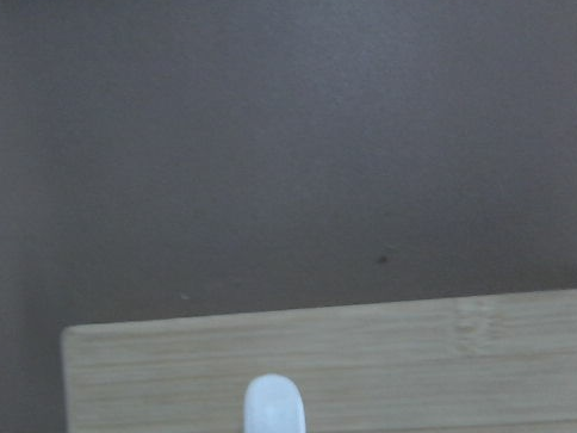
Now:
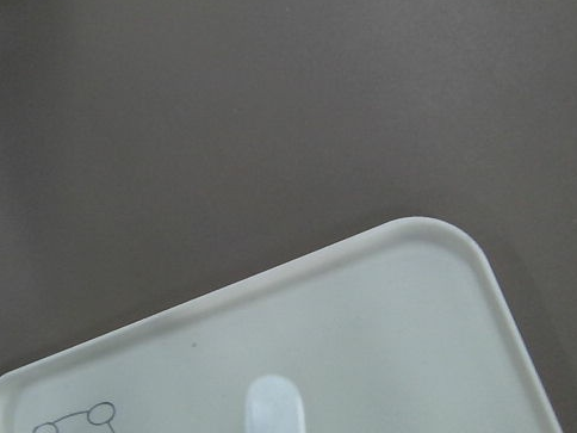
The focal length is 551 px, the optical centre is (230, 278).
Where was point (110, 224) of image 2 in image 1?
out of view
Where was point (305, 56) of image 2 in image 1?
out of view
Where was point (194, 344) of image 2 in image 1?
out of view
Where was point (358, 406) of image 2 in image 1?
out of view
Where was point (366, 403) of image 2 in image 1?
out of view
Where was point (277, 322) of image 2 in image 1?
out of view
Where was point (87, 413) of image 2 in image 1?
out of view
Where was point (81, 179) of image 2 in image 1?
out of view
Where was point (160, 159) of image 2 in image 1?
out of view
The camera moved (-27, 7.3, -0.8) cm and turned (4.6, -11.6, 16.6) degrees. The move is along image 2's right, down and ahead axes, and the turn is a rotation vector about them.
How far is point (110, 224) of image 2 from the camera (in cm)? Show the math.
Match in image 1: out of view, so can't triangulate
Depth ≈ 33.4 cm
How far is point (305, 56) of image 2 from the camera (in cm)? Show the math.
Match in image 1: out of view, so can't triangulate
Depth ≈ 30.3 cm
